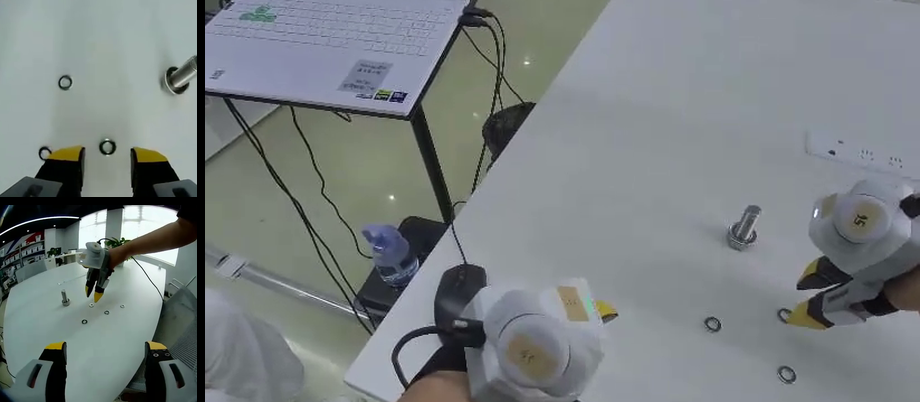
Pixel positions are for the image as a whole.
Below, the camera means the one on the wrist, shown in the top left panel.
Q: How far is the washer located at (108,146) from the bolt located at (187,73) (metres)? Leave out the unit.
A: 0.115
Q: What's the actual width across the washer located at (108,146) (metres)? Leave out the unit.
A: 0.019
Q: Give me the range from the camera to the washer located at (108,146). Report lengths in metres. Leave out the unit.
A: 0.149
